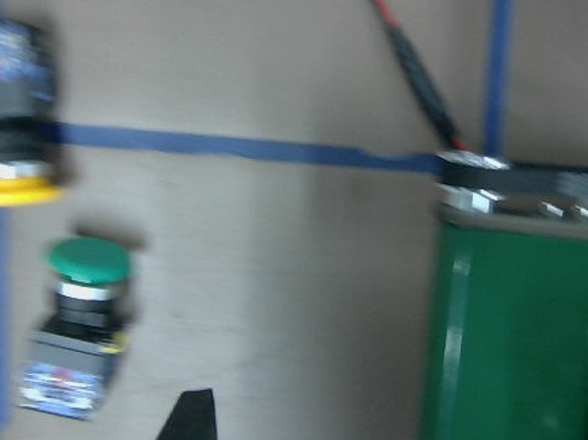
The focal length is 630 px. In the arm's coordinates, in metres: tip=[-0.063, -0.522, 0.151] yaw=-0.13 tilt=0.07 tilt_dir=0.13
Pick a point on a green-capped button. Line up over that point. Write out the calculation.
Green-capped button: pixel (86, 260)
Spot straight below the gripper: (358, 260)
Offset right in the image ~ -0.124 m
Offset up in the image ~ 0.010 m
Image right, in the arm's axes = (cos(yaw), sin(yaw)) = (cos(-0.13), sin(-0.13)) = (0.992, -0.130)
Image up, in the arm's axes = (-sin(yaw), cos(yaw)) = (0.130, 0.992)
Move = offset right * image right + offset up * image up = -0.124 * (0.992, -0.130) + 0.010 * (0.130, 0.992) = (-0.122, 0.026) m
Target = tip + move = (-0.063, -0.522) + (-0.122, 0.026) = (-0.185, -0.496) m
Length of the move = sqrt((-0.122)**2 + 0.026**2) = 0.125 m
Already lined up (within 0.02 m)? 0.125 >= 0.02, so no
